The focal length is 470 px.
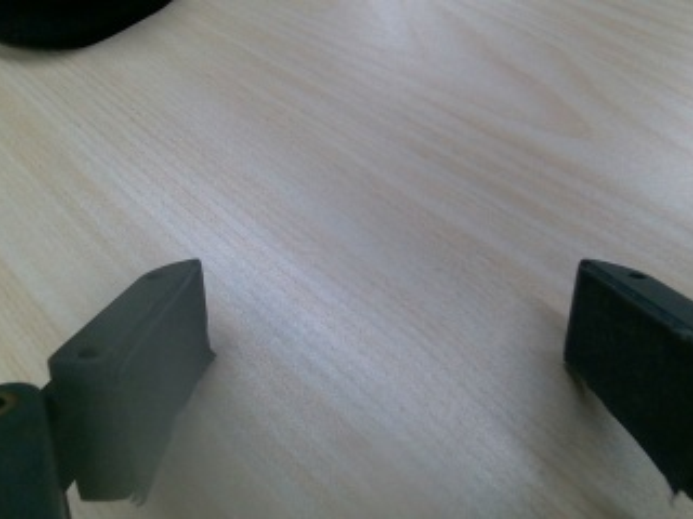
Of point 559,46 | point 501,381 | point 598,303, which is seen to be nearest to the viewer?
point 598,303

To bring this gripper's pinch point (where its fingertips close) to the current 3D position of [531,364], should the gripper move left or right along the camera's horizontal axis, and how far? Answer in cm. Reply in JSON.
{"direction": "right", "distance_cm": 3.2}

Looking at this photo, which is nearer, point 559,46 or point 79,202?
point 79,202

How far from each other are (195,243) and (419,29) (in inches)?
4.08

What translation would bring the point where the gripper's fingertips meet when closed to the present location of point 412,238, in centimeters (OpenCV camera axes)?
(0.8, -1.2, 0.6)

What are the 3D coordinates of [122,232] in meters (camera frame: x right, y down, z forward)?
(-0.057, -0.007, 0.120)

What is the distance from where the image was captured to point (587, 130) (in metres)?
0.135

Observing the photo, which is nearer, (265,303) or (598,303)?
(598,303)

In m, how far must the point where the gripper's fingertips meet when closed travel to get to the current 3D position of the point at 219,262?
0.040

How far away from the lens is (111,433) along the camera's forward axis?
5.9 cm

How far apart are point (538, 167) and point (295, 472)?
9.9cm

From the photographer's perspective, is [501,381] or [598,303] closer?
[598,303]

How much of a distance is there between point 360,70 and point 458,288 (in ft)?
0.257

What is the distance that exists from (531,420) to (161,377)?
7.4cm

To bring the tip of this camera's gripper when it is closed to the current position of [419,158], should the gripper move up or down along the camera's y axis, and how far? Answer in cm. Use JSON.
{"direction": "up", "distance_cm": 3.4}

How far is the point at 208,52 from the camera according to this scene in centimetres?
15.2

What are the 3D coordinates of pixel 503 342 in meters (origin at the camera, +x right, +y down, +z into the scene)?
(0.035, 0.019, 0.106)

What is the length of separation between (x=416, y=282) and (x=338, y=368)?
0.028m

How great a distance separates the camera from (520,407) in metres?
0.099

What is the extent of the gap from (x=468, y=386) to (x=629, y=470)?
0.034 metres

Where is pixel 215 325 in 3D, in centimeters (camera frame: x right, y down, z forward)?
(-3.0, 1.5, 10.7)

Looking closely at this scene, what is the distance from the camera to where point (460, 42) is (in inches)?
6.05

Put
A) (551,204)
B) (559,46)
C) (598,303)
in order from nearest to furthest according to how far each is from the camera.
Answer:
1. (598,303)
2. (551,204)
3. (559,46)

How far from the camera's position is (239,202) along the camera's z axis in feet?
0.406

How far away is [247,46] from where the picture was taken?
0.153 metres

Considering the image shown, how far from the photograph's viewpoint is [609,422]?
0.097 metres

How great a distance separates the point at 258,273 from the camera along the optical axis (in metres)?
0.114
